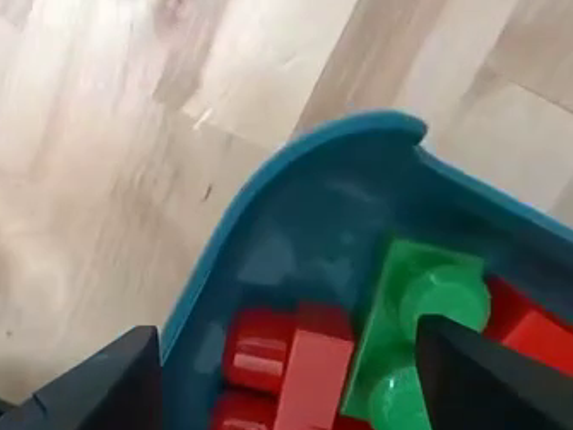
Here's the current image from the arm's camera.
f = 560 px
Q: Along the viewing direction, how far away is the point at (200, 350) in mm?
A: 196 mm
Q: Guess how far the point at (84, 131) is from the lens. Use mm.
A: 185 mm
Q: please estimate depth for the point at (377, 41)
Use mm.
A: 193 mm
Q: Determine the distance from the point at (118, 41) to the point at (472, 60). Use mm.
A: 119 mm
Q: What's the camera's distance to the point at (472, 60) in mm?
A: 199 mm
